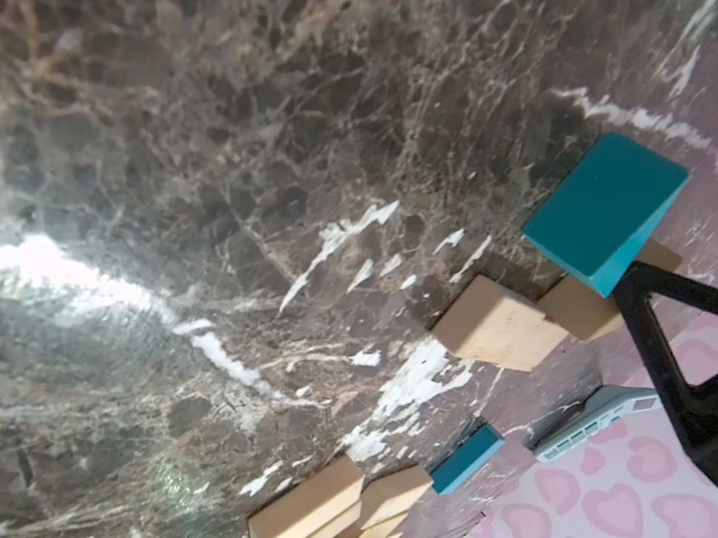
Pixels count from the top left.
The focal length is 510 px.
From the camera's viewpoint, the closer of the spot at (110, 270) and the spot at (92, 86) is the spot at (92, 86).
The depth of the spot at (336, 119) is 12 cm.
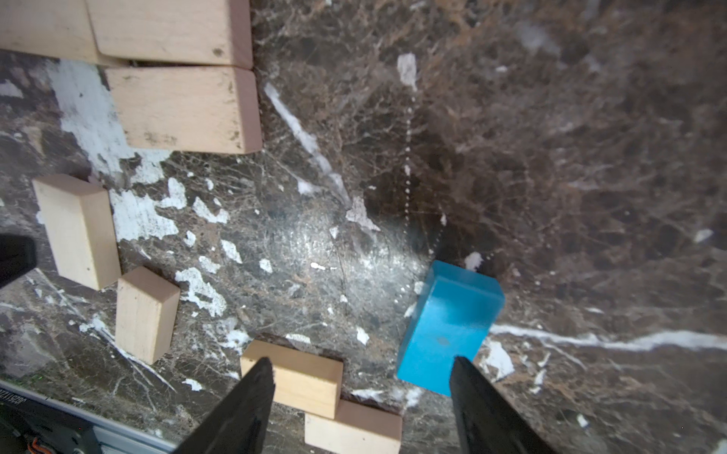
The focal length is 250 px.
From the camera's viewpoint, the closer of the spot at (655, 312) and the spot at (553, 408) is the spot at (655, 312).
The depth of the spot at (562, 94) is 9 cm.
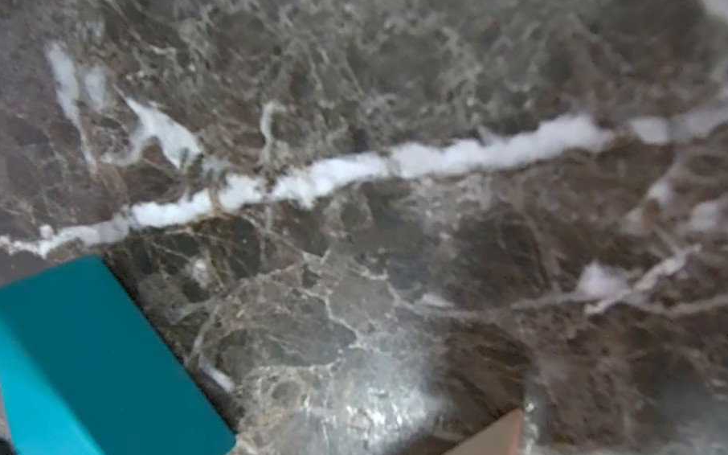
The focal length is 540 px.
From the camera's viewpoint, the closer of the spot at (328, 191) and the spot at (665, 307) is the spot at (665, 307).
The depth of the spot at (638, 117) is 9 cm.
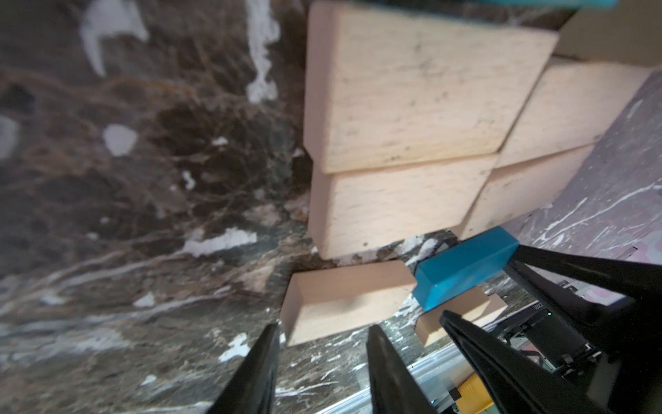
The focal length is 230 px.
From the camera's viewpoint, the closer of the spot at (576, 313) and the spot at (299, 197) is the spot at (299, 197).
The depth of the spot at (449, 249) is 13 cm.
